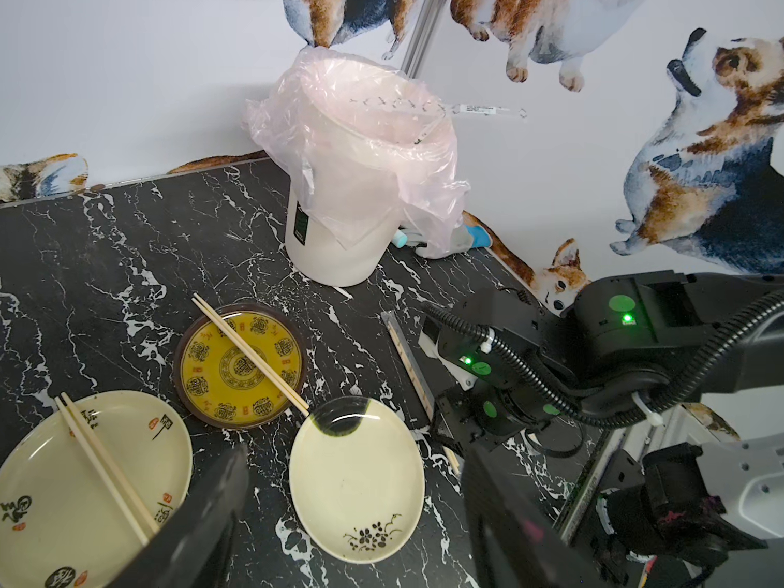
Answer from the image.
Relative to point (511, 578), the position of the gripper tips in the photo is higher.
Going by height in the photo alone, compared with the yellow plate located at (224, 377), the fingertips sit lower.
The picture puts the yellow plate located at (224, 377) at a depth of 397 millimetres.
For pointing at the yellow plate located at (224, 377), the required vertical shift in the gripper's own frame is down.
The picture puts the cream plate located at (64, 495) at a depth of 296 millimetres.
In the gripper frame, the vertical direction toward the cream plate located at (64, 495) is down.
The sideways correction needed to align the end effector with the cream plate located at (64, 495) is 251 millimetres to the left.
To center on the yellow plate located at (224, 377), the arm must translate left.
